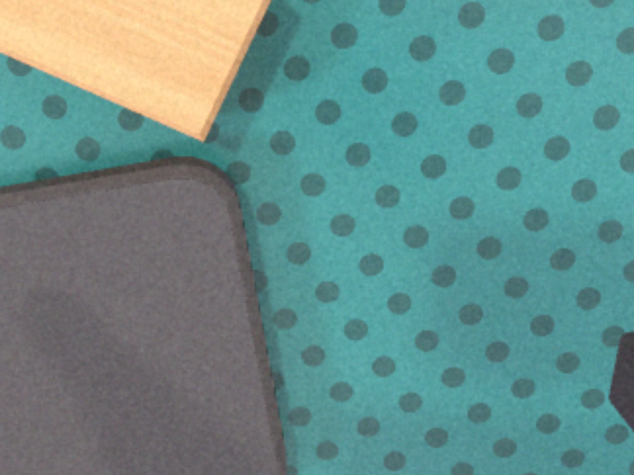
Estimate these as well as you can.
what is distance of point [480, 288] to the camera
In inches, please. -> 6.6
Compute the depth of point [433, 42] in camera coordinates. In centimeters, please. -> 14.8
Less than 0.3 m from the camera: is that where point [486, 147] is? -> Yes.
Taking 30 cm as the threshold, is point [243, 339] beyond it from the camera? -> No.
